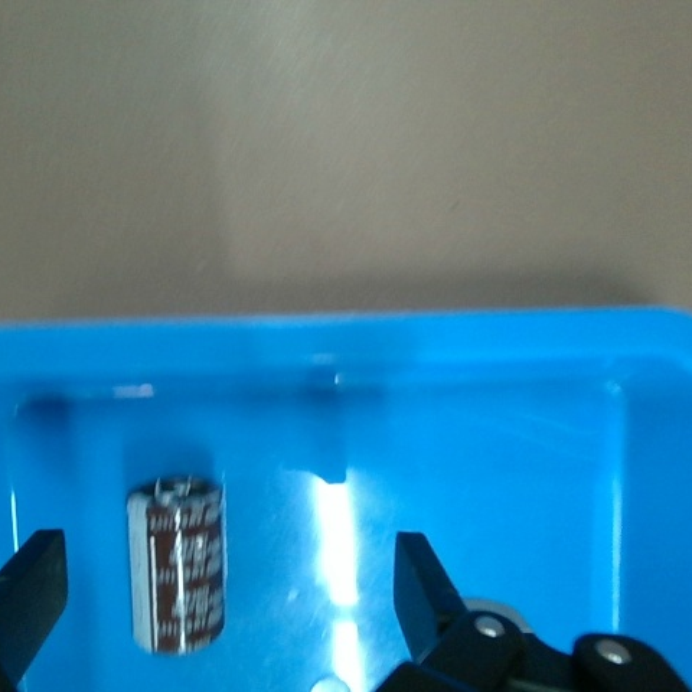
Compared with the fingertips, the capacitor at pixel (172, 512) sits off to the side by 17 mm to the left.
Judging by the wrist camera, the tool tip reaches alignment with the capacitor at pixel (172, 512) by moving up.
